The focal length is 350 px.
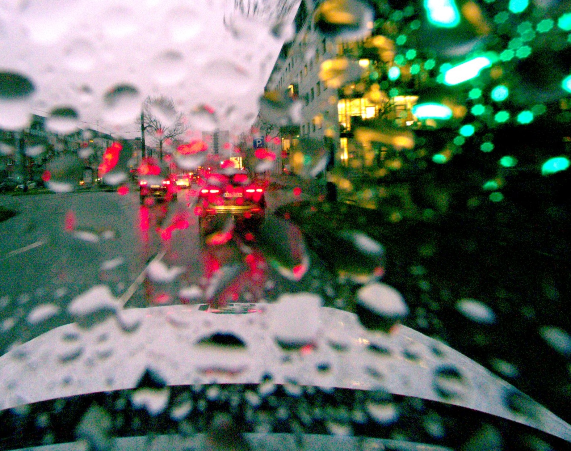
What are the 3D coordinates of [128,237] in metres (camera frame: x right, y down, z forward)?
(-3.84, 0.34, 8.18)

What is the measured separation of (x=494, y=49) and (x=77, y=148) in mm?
46977

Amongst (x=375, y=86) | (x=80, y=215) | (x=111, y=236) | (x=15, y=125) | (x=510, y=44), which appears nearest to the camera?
(x=510, y=44)

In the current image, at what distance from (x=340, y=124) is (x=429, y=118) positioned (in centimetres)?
727

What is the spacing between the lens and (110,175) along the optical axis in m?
52.1

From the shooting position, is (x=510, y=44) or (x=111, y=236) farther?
(x=111, y=236)

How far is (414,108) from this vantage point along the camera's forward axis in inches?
1110

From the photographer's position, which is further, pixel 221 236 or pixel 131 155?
pixel 131 155

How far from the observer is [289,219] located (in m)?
9.16

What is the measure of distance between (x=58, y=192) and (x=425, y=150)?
111ft

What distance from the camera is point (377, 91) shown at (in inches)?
270

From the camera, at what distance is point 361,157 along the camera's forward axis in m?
32.2

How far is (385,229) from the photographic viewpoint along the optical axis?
24.3 feet

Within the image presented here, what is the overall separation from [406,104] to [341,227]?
28389mm

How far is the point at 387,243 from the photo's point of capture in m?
6.40

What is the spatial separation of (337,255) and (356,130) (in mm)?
28505

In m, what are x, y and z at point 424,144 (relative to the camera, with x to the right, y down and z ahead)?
(12.15, -7.30, 33.43)

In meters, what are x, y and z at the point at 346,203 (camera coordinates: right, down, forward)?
(2.13, -0.83, 13.45)

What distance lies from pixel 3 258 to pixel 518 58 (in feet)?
27.2

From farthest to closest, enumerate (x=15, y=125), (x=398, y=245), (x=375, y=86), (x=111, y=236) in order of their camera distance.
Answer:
1. (x=15, y=125)
2. (x=111, y=236)
3. (x=375, y=86)
4. (x=398, y=245)

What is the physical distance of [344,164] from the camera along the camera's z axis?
3291 cm

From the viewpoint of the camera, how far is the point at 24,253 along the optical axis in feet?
21.4

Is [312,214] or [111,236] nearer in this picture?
[111,236]
